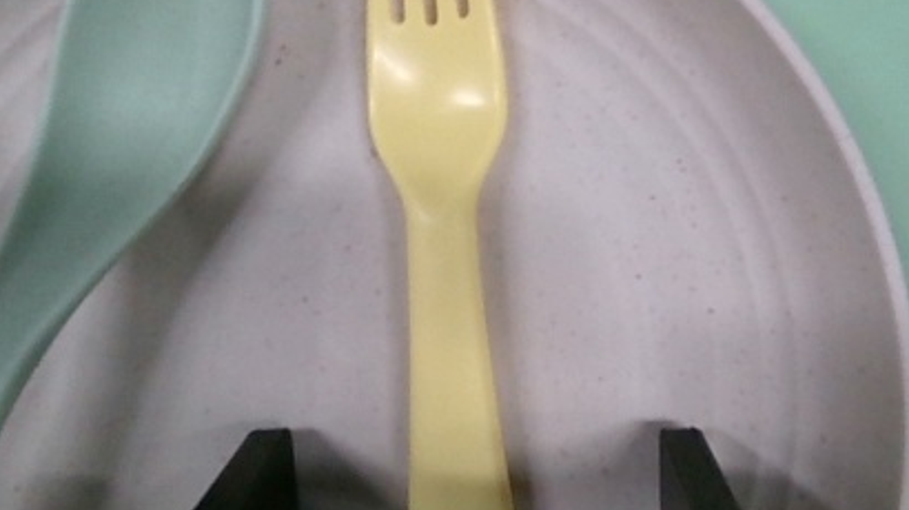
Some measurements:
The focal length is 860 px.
A point further along the ray from the spoon seen at (160, 29) past the fork seen at (435, 92) lies on which side of the fork seen at (435, 92), left or right?

right

From the camera's view, which of right or left makes the statement 'the spoon seen at (160, 29) lies to the ___ of the fork seen at (435, 92)' untrue?

right

Scanning the photo from its right edge to its left, does the centre come after or before the plate seen at (692, 267)?

after

Would the plate seen at (692, 267) appear on the right or left if this photo were shown mirrored?

left

